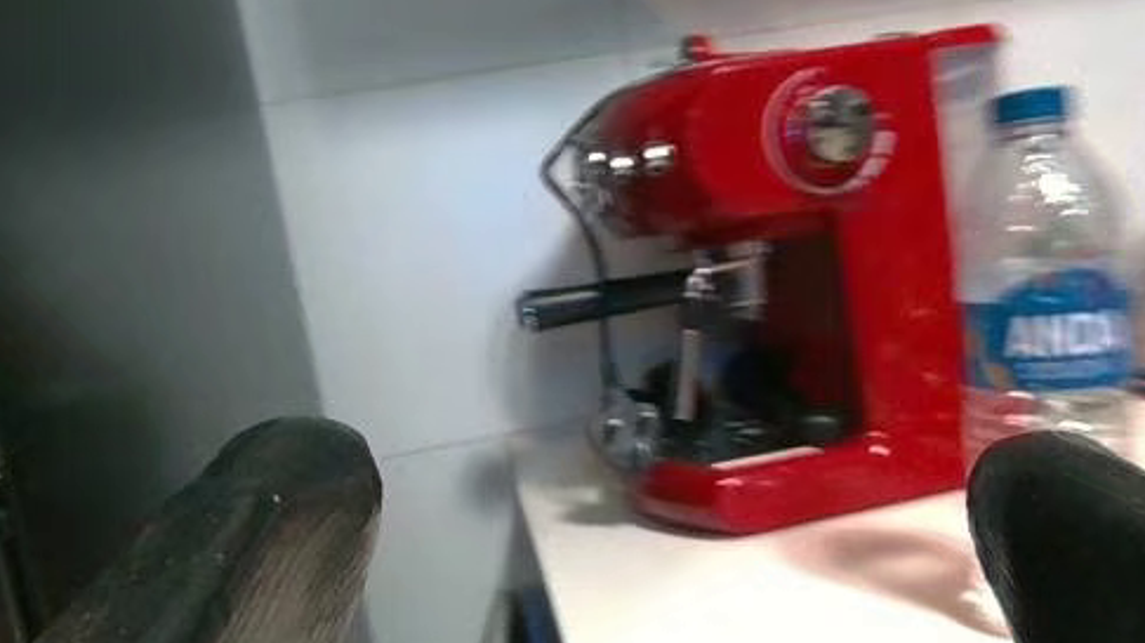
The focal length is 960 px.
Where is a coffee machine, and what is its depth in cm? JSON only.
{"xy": [790, 168], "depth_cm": 53.9}
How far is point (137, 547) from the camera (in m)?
0.071
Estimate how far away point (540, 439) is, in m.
0.760
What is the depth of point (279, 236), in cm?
70.2
